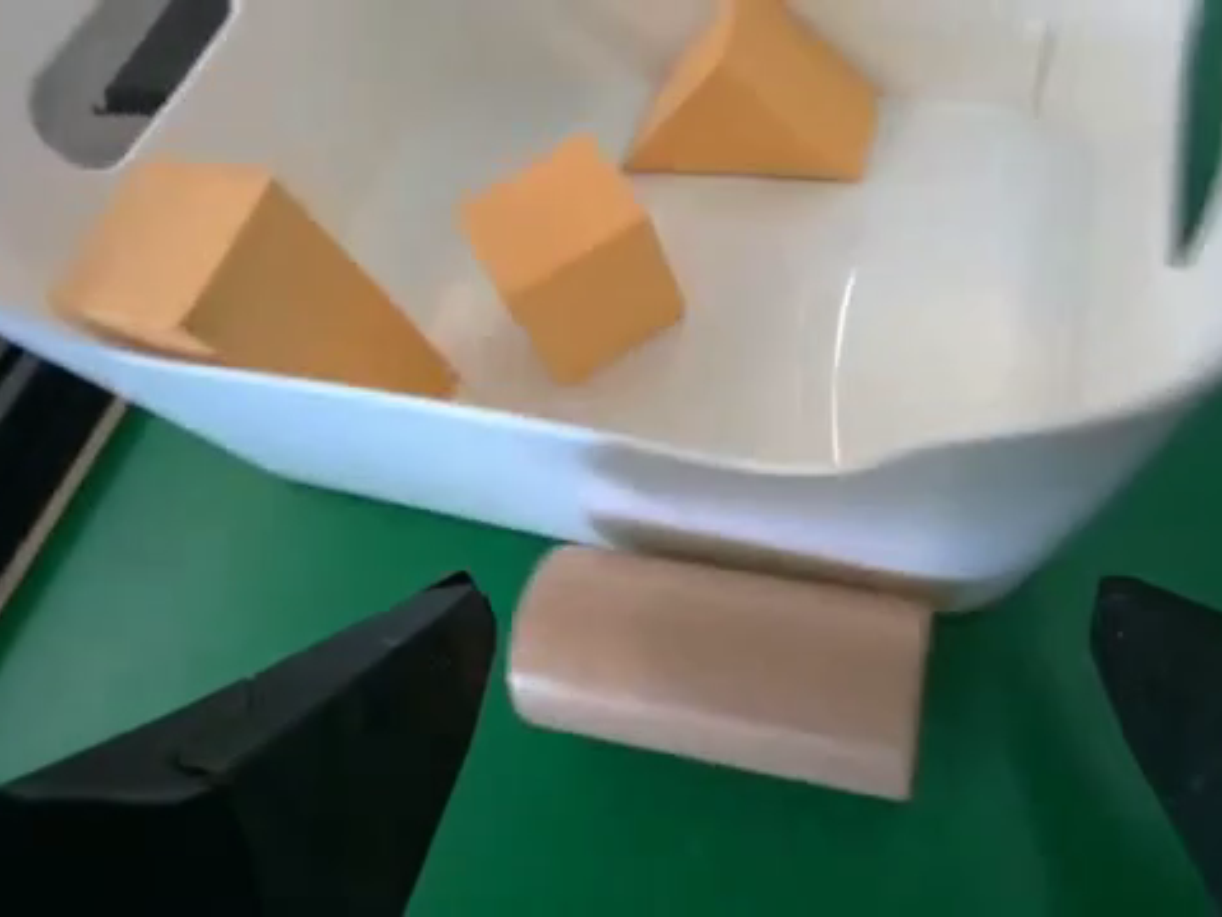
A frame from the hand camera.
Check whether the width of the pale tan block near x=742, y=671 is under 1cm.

No

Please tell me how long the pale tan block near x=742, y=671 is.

Roughly 5.7cm at its longest.

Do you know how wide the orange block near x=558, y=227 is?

I'd estimate 3.0cm.

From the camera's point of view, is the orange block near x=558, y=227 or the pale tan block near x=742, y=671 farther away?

The orange block lies farther out.

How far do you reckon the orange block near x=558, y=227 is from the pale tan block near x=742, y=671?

My estimate is 8.5cm.

